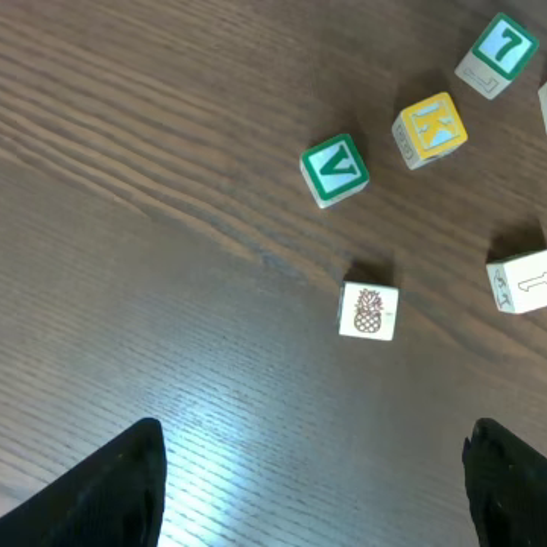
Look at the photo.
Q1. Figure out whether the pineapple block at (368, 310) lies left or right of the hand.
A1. Right

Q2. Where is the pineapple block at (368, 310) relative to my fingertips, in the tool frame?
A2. Right 32 millimeters, then down 67 millimeters, then forward 168 millimeters

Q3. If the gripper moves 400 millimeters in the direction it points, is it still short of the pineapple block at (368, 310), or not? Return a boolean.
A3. False

